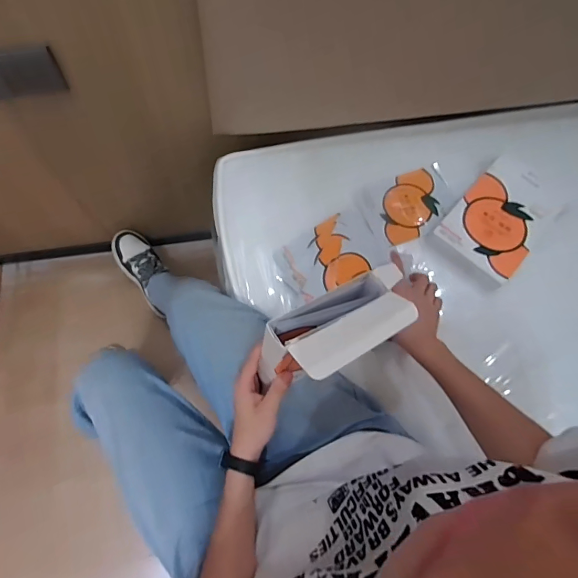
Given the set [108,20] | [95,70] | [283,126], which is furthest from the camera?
[283,126]

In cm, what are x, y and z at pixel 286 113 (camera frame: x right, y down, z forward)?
(-0.5, -35.8, 80.1)

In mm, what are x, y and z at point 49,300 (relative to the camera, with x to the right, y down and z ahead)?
(-730, 32, 1186)

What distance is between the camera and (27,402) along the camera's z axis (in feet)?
3.65

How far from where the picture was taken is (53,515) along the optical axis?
1152mm

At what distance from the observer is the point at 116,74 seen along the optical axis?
2.057ft

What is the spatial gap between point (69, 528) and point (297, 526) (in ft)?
3.17

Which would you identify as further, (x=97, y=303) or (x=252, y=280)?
(x=97, y=303)

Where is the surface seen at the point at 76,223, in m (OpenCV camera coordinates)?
(-0.592, -0.184, 1.069)

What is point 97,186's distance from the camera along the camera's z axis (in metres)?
0.97

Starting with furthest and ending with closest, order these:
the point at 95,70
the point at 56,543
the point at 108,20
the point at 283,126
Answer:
1. the point at 56,543
2. the point at 283,126
3. the point at 95,70
4. the point at 108,20

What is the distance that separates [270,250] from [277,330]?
0.970 ft

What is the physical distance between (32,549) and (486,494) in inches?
49.66

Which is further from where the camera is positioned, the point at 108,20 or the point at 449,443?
the point at 449,443

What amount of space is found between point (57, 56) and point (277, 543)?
2.407 ft

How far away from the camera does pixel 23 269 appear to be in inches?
46.80

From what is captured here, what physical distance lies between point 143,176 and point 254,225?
1.225ft

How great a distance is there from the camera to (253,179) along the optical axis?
2.568ft

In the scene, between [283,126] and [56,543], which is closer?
[283,126]

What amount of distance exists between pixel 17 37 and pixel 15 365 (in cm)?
91.4

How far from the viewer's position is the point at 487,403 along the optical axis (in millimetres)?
564

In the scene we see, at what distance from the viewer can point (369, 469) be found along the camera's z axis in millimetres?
562

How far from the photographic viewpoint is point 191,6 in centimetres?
51.9
